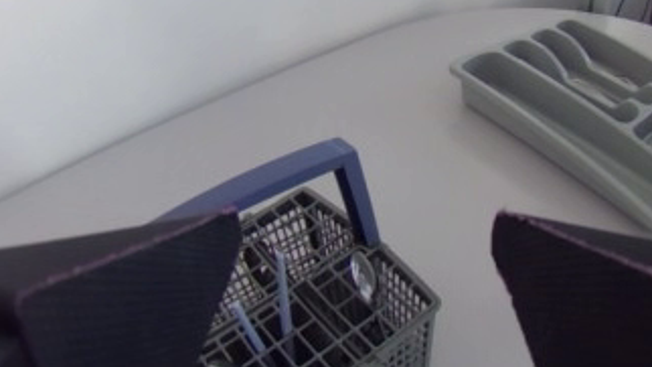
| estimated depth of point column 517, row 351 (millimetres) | 349 |
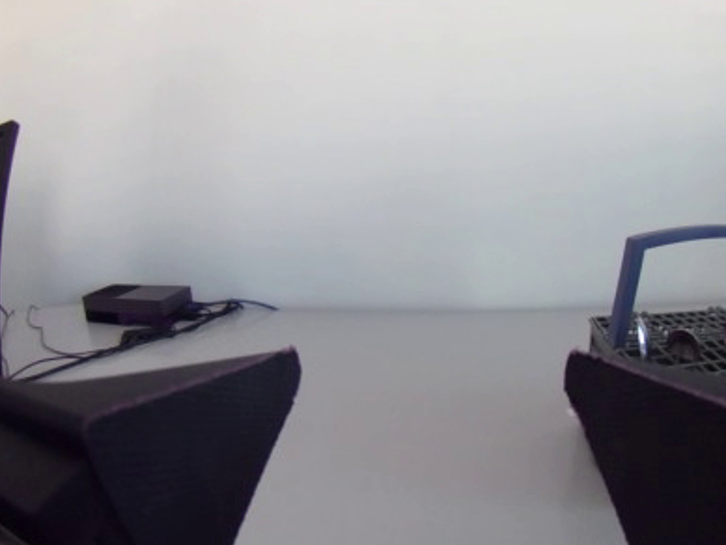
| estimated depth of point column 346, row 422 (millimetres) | 437 |
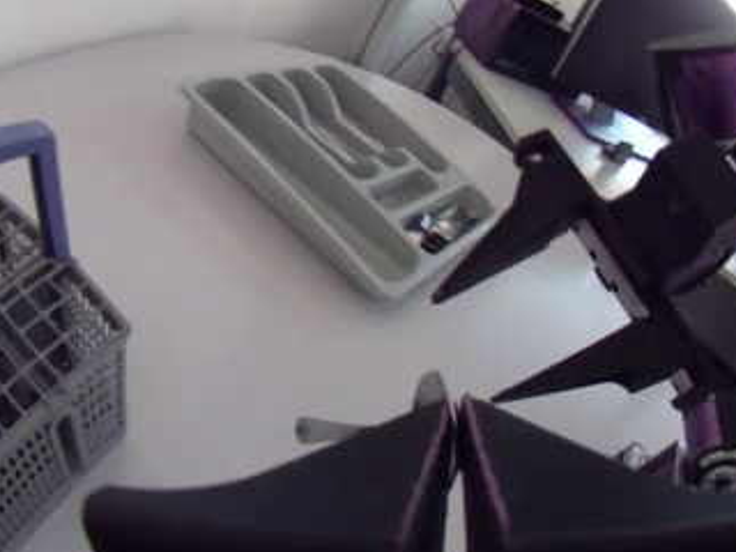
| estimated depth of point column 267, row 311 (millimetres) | 463 |
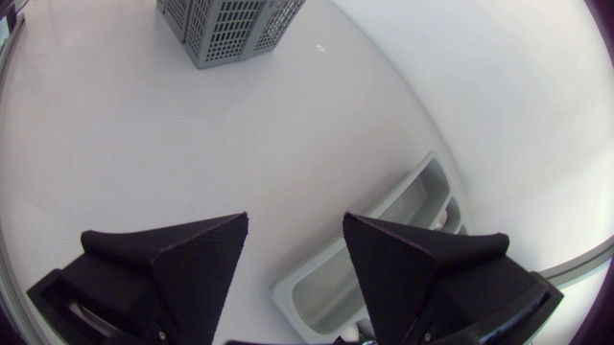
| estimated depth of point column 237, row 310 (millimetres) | 167 |
